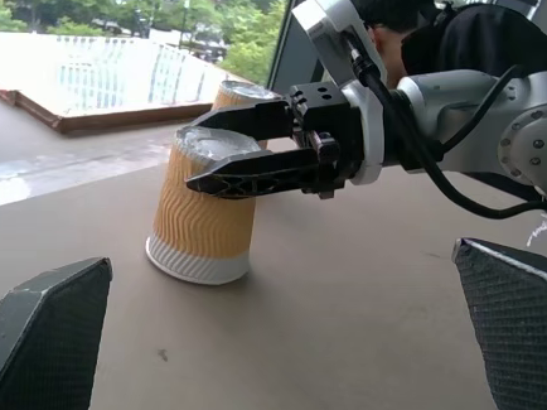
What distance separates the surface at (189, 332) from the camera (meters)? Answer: The surface at (189, 332) sits about 0.275 meters away.
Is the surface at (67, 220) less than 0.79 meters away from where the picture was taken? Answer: Yes
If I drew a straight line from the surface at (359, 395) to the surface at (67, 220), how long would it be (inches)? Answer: Looks like 9.0 inches.
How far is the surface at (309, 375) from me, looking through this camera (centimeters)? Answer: About 27.1 centimeters from the camera.
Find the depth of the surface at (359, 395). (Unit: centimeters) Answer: Depth: 26.8 centimeters.
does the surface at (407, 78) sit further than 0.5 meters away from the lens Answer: No
